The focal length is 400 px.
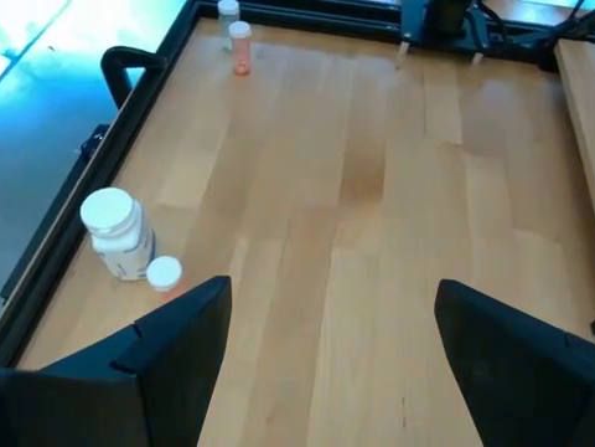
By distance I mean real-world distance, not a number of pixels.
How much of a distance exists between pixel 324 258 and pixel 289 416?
0.145 metres

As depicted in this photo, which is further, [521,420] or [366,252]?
[366,252]

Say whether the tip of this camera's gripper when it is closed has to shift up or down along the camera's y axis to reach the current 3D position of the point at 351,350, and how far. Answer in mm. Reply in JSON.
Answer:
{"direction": "down", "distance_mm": 89}

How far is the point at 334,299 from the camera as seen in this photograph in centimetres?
36.9

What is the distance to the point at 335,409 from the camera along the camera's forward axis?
0.318m

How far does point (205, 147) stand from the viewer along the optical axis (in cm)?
46.4

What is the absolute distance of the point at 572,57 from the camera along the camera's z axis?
52.3cm

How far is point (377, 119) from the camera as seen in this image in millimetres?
504

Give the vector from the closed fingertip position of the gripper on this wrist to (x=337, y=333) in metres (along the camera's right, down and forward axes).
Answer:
(0.025, 0.076, 0.243)

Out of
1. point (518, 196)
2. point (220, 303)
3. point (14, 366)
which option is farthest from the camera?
point (518, 196)

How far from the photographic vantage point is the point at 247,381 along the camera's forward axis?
32.6cm

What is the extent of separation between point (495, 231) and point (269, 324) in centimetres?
25.5

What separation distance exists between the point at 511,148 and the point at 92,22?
7.411 feet

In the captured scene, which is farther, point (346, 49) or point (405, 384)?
point (346, 49)

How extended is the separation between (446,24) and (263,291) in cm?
46.7

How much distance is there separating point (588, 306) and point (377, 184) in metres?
0.235

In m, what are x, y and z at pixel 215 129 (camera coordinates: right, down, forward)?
(-0.099, -0.112, 0.480)

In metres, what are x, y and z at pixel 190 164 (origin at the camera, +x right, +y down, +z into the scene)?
(-0.120, -0.066, 0.449)

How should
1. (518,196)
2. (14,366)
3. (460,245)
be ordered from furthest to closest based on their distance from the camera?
(518,196) → (460,245) → (14,366)

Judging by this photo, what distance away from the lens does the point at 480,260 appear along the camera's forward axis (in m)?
0.400

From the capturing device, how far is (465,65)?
1.896 feet

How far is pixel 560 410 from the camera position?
0.061 m

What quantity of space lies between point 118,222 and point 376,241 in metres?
0.239

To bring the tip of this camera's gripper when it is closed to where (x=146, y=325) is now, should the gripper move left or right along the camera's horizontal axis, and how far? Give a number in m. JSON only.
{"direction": "left", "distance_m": 0.039}

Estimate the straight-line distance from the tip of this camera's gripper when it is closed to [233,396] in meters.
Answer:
0.249

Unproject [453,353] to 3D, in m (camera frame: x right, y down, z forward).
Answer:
(0.037, 0.031, 0.095)

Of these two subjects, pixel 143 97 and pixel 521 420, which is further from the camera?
pixel 143 97
